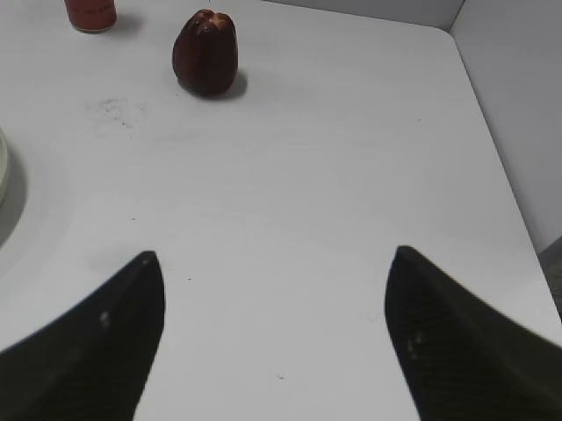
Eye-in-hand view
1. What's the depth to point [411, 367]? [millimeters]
106 millimeters
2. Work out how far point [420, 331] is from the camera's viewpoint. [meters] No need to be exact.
0.10 meters
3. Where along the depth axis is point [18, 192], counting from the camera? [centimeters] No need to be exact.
37 centimeters
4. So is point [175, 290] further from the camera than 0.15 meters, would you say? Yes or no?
yes
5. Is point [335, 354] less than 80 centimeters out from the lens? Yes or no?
yes
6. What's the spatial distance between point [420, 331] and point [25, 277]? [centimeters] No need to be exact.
32 centimeters
